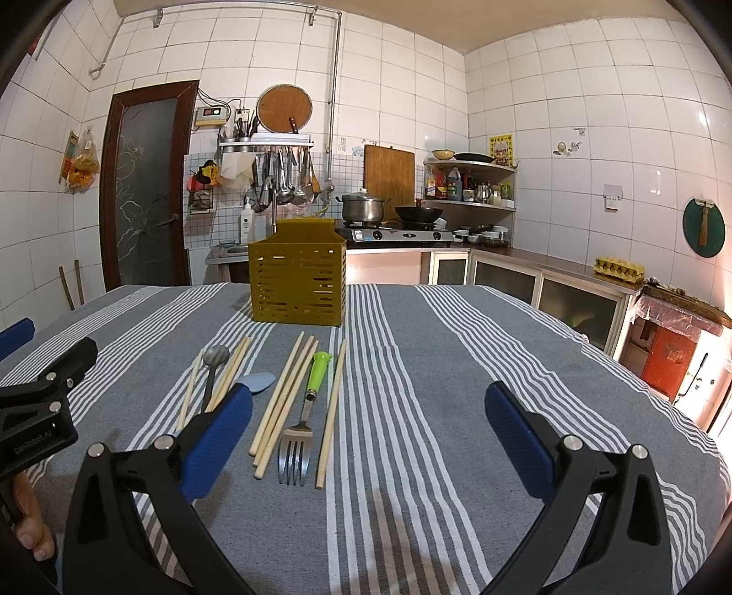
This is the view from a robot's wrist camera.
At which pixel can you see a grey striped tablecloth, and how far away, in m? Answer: 458,367, 0.32 metres
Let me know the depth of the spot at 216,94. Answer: Somewhere near 1.23 metres.
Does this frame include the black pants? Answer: No.
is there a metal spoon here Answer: Yes.
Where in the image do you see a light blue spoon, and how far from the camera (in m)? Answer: 257,381, 0.28 metres
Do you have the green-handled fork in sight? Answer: Yes.
